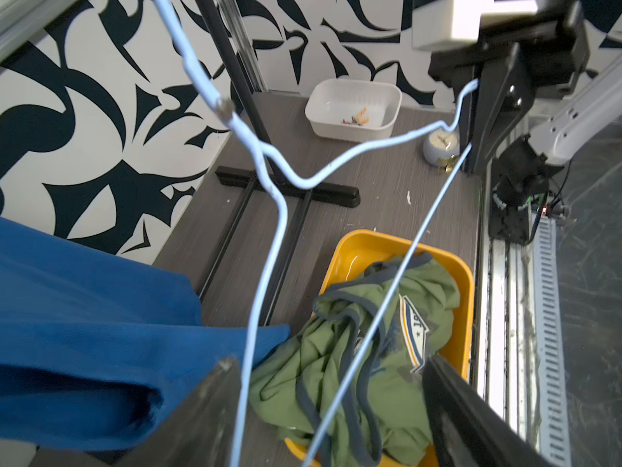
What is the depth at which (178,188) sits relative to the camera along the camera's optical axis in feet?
2.290

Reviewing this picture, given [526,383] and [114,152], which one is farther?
[114,152]

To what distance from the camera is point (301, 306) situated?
21.15 inches

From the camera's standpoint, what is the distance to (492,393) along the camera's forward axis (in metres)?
0.415

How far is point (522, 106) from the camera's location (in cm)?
20.6

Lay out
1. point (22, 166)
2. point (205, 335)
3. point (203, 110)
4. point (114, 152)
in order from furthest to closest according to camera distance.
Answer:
point (203, 110) > point (114, 152) > point (22, 166) > point (205, 335)

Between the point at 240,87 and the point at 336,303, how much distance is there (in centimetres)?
36.8

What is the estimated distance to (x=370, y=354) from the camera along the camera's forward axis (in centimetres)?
36.7

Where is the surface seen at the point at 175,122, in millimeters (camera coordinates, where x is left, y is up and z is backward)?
(333, 258, -657)

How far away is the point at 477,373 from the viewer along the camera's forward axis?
0.432 metres

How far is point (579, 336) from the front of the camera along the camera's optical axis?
0.417 m

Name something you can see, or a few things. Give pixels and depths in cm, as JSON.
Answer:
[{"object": "white bin", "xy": [350, 131], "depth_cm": 66.1}]

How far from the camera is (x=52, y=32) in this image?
428 millimetres

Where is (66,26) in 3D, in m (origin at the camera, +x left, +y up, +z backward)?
(0.398, 0.317, -0.442)

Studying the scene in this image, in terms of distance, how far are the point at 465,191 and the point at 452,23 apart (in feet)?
1.685

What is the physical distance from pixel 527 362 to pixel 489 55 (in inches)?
18.11

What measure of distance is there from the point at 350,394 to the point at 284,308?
0.232m

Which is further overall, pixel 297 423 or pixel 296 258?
pixel 296 258
